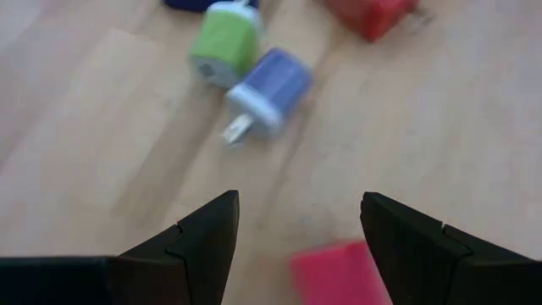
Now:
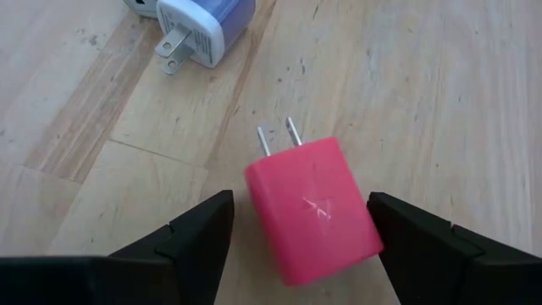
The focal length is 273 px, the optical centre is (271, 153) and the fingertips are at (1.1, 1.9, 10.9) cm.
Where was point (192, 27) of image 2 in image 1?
[257, 116]
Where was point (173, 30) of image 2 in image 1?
[240, 116]
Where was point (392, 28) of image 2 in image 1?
[434, 110]
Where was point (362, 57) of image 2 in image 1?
[403, 137]
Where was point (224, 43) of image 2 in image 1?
[282, 123]
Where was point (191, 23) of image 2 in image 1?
[257, 114]
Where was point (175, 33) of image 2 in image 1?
[241, 119]
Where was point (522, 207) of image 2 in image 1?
out of view
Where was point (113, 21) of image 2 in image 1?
[185, 84]
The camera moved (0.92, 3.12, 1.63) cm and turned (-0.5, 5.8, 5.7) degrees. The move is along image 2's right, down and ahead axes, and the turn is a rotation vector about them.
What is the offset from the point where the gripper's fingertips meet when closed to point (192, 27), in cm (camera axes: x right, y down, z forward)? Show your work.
Same point in image 1: (257, 116)
Lens distortion: small
Without the rotation = (257, 116) rotated by (0.5, -5.8, -5.7) degrees = (225, 116)
Disparity in y = 116 - 27 = 89 px
Pixels from centre = 116 - 153 = -37 px
Depth = (focal length · move down - pixels from centre · move ahead) / disparity = (273 · 3.12 - (-37) · 1.63) / 89 = (851.76 - (-60.31)) / 89 = 912.07 / 89 = 10.2 cm
Right of the camera = (x - centre x) · depth / focal length = (192 - 271) · 10.2 / 273 = -3.0 cm
Down from the camera = (y - centre y) · depth / focal length = (27 - 153) · 10.2 / 273 = -4.7 cm
From the fingertips = (right, down, depth) - fingertips = (-3.0, -4.7, 10.2) - (1.1, 1.9, 10.9) = (-4.1, -6.6, -0.7) cm
Between the fingers? no
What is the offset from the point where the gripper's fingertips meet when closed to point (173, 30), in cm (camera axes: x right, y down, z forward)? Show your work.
Same point in image 1: (240, 116)
Lens distortion: small
Without the rotation = (240, 116) rotated by (0.5, -5.8, -5.7) degrees = (208, 118)
Disparity in y = 118 - 30 = 88 px
Pixels from centre = 118 - 153 = -35 px
Depth = (focal length · move down - pixels from centre · move ahead) / disparity = (273 · 3.12 - (-35) · 1.63) / 88 = (851.76 - (-57.05)) / 88 = 908.81 / 88 = 10.3 cm
Right of the camera = (x - centre x) · depth / focal length = (173 - 271) · 10.3 / 273 = -3.7 cm
Down from the camera = (y - centre y) · depth / focal length = (30 - 153) · 10.3 / 273 = -4.6 cm
From the fingertips = (right, down, depth) - fingertips = (-3.7, -4.6, 10.3) - (1.1, 1.9, 10.9) = (-4.8, -6.5, -0.6) cm
Between the fingers? no
